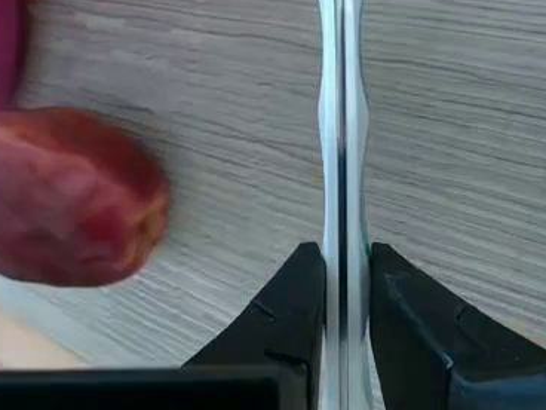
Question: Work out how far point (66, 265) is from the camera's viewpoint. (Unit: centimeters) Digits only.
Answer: 17.1

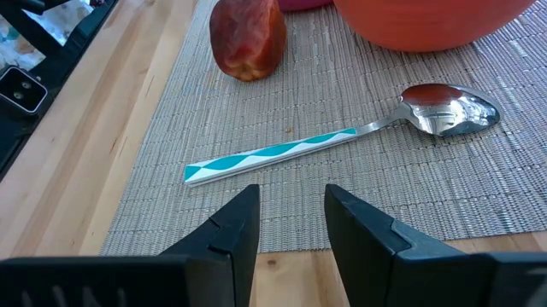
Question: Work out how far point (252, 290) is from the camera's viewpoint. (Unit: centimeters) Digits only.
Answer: 14.9

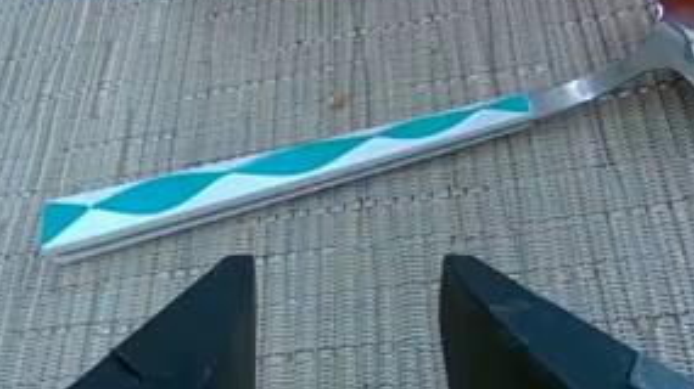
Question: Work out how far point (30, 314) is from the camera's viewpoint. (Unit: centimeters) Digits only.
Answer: 19.2

